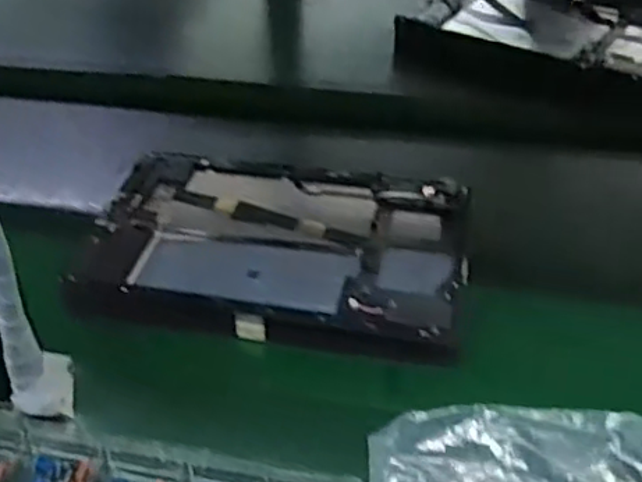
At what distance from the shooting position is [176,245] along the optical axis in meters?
0.486

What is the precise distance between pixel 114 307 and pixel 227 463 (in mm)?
127

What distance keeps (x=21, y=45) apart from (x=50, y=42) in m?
0.055

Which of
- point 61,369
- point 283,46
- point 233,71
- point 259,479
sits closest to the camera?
point 259,479

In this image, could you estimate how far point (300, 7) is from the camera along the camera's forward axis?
91.8 centimetres

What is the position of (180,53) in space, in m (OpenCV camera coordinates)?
(-0.267, -0.355, 1.468)

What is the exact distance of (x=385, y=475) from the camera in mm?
363

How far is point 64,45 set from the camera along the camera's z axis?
1351 millimetres

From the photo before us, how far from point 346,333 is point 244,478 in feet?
0.331

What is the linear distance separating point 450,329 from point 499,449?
0.086 metres

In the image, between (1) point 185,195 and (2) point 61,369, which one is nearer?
(2) point 61,369

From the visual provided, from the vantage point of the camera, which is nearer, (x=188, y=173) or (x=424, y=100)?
(x=188, y=173)

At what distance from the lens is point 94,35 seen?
1375 millimetres

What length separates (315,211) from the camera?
0.509m

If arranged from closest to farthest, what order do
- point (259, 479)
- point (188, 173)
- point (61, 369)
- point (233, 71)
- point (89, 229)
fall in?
point (259, 479)
point (61, 369)
point (89, 229)
point (188, 173)
point (233, 71)

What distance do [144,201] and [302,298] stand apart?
141mm

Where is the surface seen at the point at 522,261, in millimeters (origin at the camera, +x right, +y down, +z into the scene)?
(281, 28, 1104)

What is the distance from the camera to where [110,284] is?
1.500 ft

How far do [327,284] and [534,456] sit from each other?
0.502ft

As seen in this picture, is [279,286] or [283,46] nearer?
[279,286]

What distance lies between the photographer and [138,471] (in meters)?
0.376

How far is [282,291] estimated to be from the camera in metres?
0.453

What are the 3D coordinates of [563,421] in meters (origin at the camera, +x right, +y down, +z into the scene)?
(0.116, 0.086, 0.378)
